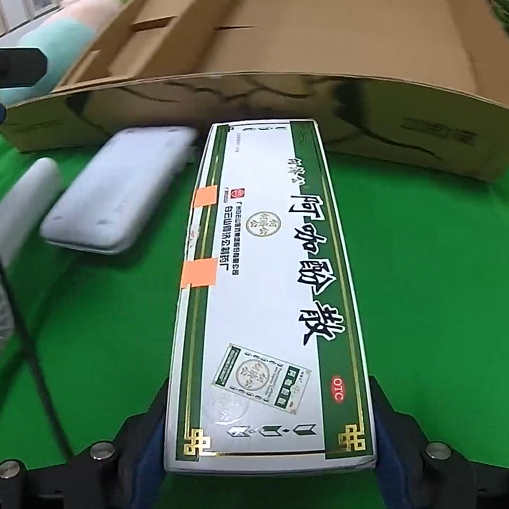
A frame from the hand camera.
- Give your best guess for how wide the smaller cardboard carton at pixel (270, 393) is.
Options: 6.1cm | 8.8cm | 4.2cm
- 6.1cm
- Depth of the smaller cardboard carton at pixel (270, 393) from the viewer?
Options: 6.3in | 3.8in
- 3.8in
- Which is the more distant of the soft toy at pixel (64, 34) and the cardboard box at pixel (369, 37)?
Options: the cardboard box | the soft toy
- the cardboard box
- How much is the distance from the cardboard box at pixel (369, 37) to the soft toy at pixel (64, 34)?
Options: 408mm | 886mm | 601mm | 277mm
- 277mm
